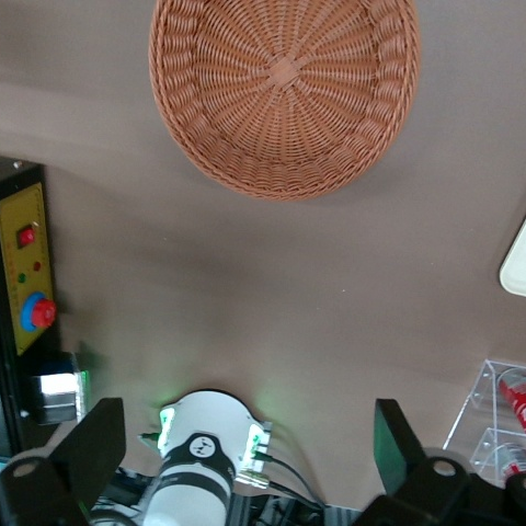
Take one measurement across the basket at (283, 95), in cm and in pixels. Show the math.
True span: about 28.7 cm
Edges: (156, 100), (411, 100)
Apparent span = 411 - 156 = 255 px
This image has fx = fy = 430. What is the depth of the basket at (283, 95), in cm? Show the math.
Distance = focal length * true span / apparent span = 430 * 28.7 / 255 = 48.4 cm
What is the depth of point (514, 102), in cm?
50.9
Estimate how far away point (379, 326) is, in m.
0.666
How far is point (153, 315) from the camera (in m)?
0.687
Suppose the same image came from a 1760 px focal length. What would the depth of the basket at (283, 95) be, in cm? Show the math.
Distance = focal length * true span / apparent span = 1760 * 28.7 / 255 = 198.1 cm
